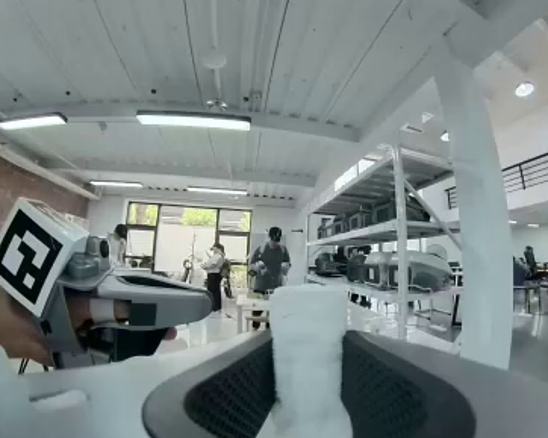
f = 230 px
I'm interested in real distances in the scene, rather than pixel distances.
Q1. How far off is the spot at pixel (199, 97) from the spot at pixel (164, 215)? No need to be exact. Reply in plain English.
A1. Estimated: 3.9 m.

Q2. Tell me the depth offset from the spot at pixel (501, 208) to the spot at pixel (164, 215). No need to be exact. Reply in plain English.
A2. 4.6 m more distance.

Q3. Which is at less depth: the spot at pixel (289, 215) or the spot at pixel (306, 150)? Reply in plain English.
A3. The spot at pixel (306, 150), by the look of it.

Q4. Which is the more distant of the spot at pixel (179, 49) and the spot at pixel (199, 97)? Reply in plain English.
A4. The more distant is the spot at pixel (199, 97).

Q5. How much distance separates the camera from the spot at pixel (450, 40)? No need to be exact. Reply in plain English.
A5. 1.1 m from the camera.

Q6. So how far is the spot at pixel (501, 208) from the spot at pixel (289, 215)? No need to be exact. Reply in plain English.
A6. About 4.9 m apart.

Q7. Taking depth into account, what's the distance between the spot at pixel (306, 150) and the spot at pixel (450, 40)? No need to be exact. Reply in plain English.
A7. Somewhere around 2.5 m.

